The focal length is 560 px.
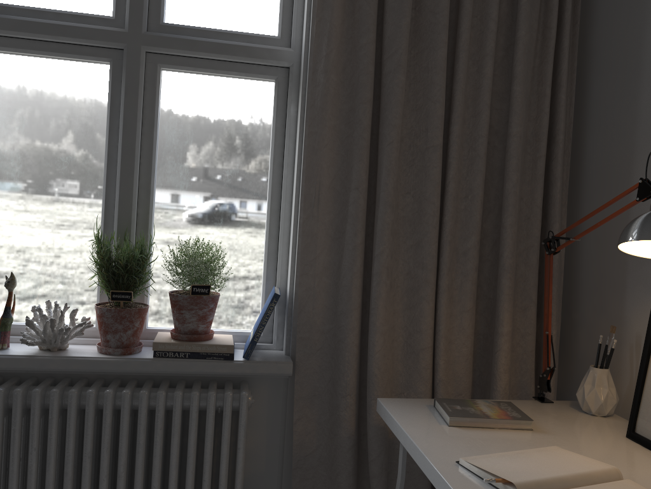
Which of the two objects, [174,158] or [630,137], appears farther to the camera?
[174,158]

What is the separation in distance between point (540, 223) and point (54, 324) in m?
1.47

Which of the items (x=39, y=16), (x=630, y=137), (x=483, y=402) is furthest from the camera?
(x=39, y=16)

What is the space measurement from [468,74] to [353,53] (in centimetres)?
38

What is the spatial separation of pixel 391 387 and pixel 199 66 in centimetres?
117

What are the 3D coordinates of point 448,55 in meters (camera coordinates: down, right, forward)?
(-0.59, 0.39, 1.79)

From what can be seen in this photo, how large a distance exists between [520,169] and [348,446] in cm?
98

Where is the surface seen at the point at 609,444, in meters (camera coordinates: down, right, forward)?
(0.46, 0.65, 1.30)

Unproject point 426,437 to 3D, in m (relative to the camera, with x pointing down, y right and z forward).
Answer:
(0.44, 0.23, 1.27)

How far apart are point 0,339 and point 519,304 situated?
1556mm

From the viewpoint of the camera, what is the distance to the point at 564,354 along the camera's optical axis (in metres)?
1.84

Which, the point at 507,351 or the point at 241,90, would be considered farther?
the point at 241,90

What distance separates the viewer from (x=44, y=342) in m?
1.64

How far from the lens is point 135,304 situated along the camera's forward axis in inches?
67.5

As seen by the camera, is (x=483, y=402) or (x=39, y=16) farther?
(x=39, y=16)

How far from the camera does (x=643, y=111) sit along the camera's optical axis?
61.2 inches

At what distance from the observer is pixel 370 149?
1.76 metres

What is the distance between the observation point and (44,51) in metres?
1.73

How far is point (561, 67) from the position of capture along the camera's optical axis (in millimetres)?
1773

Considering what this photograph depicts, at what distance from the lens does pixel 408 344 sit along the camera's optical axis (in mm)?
1720

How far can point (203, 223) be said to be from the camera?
1.85 meters

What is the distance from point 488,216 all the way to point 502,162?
180 millimetres

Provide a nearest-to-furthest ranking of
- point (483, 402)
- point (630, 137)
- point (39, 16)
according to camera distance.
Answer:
point (483, 402), point (630, 137), point (39, 16)
